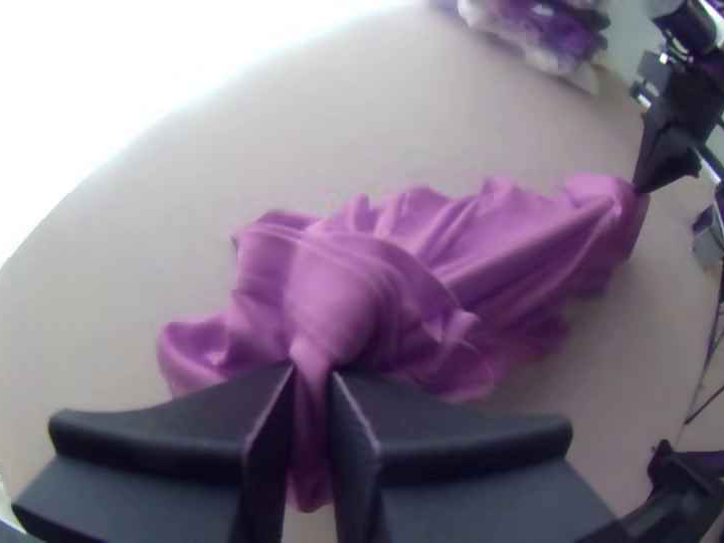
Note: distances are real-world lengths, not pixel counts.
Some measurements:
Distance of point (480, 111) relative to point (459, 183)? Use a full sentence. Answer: Point (459, 183) and point (480, 111) are 13.1 centimeters apart.
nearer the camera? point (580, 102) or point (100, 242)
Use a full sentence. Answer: Looking at point (580, 102) and point (100, 242), the camera sits closer to point (100, 242).
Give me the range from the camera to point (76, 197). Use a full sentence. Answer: Along the camera's viewing axis, point (76, 197) is 33.6 centimeters out.
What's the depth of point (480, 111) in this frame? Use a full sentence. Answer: The camera is separated from point (480, 111) by 39.4 centimeters.
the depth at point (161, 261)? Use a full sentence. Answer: Along the camera's viewing axis, point (161, 261) is 30.6 centimeters out.
